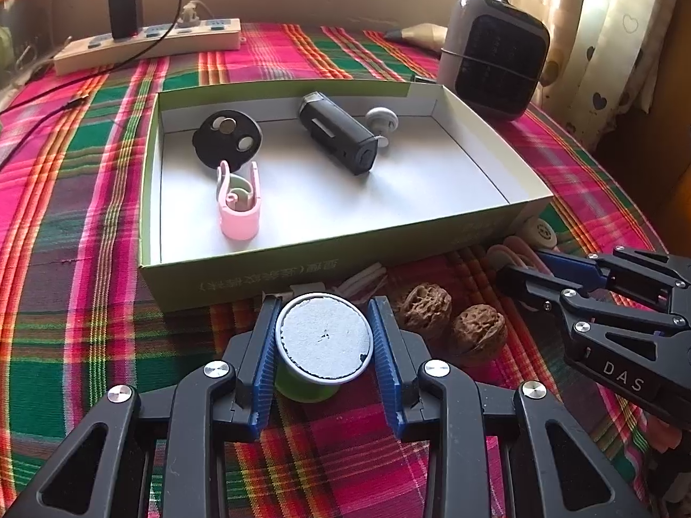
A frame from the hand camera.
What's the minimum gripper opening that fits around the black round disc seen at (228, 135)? 4.1 centimeters.
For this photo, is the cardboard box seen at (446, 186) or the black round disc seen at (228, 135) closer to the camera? The black round disc.
